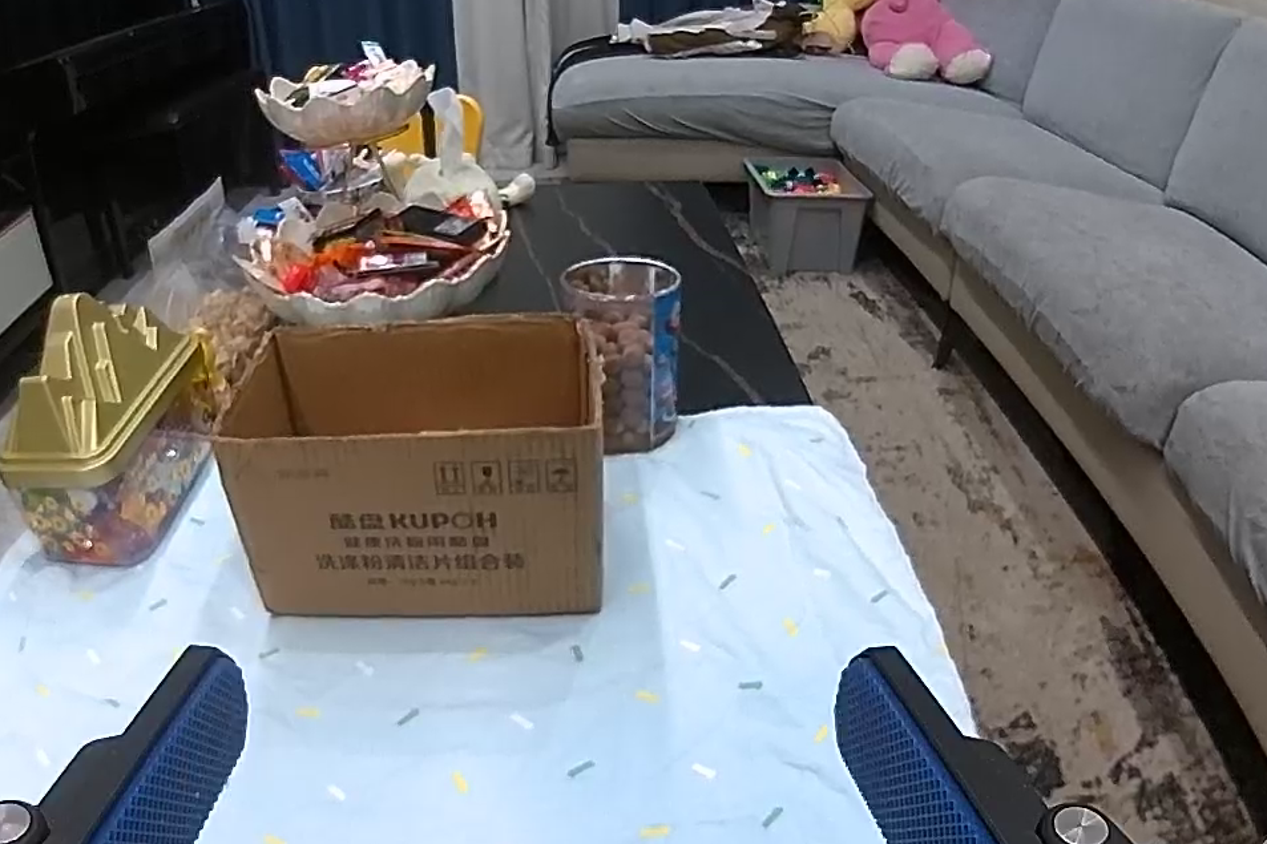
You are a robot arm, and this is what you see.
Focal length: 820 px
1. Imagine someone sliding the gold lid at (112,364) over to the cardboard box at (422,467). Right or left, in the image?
right
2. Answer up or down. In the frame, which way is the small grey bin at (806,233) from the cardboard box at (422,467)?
up
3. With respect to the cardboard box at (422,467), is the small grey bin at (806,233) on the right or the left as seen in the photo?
right
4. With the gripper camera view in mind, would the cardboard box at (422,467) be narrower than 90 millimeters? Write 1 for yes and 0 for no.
0
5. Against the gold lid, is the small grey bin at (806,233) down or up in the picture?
up
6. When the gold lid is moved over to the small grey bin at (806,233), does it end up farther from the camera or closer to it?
farther
